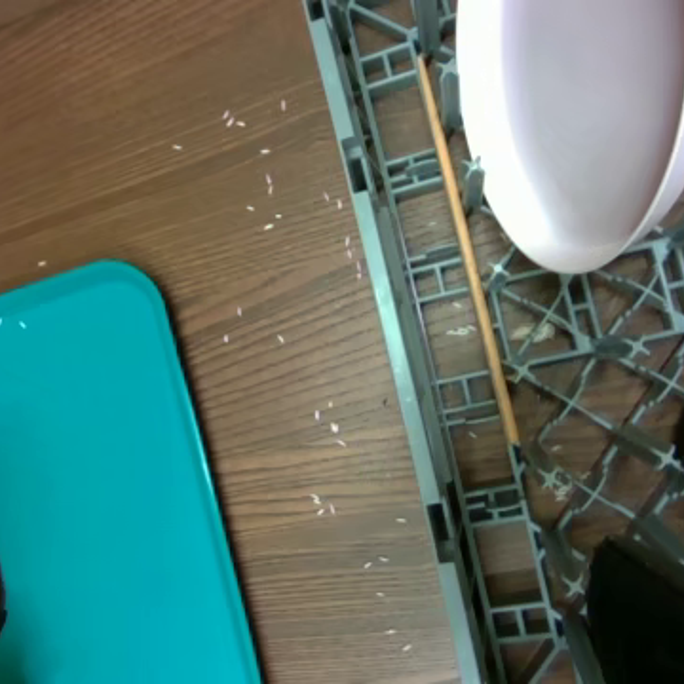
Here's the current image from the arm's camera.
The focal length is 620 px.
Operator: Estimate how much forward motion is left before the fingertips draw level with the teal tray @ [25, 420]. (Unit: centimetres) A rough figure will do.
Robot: about 34 cm
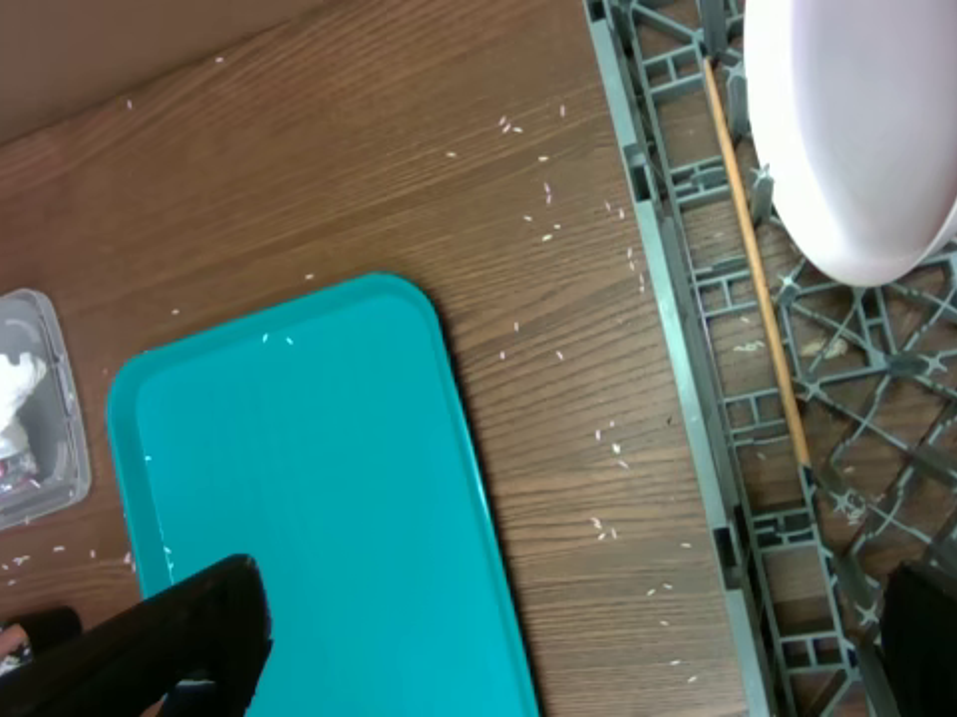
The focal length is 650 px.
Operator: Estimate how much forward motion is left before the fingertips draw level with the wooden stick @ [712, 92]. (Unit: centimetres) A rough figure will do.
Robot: about 34 cm
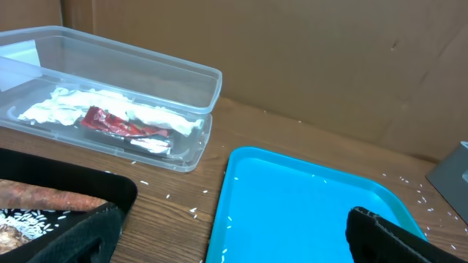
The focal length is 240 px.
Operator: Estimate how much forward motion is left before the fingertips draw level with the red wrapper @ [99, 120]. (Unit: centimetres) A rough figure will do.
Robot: about 23 cm
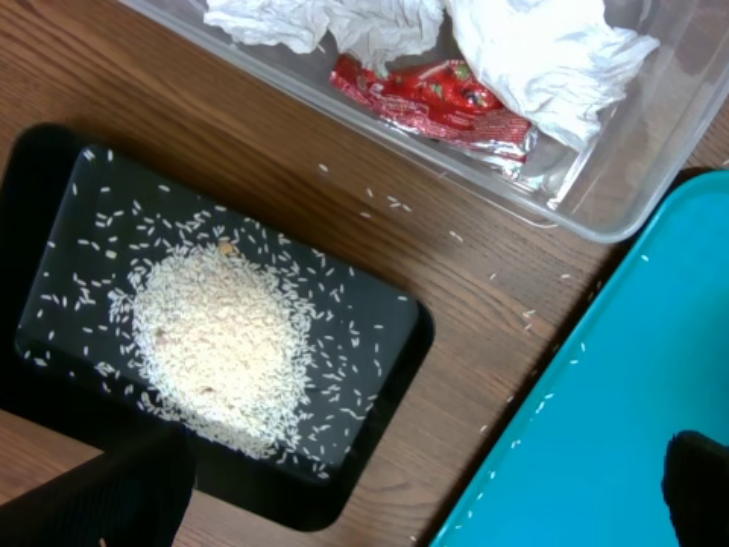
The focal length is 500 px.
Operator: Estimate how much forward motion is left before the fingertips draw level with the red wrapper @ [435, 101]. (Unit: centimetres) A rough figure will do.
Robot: about 24 cm
